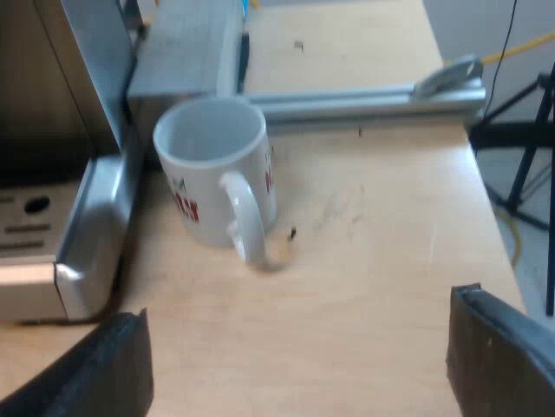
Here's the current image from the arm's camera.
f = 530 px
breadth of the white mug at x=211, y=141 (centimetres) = 7.4
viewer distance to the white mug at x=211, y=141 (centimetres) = 42.4
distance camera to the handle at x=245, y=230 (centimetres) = 35.8
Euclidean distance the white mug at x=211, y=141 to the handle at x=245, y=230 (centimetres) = 10.1
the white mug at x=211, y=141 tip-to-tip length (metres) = 0.115
